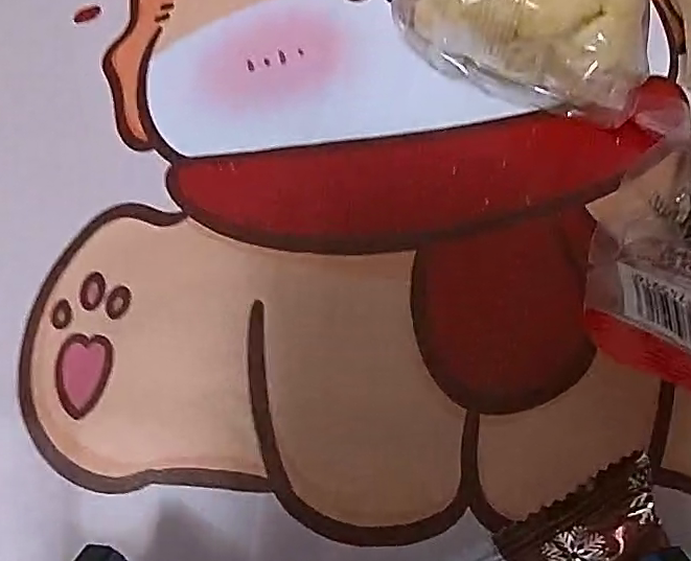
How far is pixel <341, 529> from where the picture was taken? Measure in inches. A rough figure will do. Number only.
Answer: 5
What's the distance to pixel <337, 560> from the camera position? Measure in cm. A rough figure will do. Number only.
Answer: 12
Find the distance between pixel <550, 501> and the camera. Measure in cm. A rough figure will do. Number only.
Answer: 13
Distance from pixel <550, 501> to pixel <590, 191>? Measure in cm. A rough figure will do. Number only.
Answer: 8
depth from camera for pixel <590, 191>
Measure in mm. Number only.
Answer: 153
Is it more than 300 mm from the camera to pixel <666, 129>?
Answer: Nope
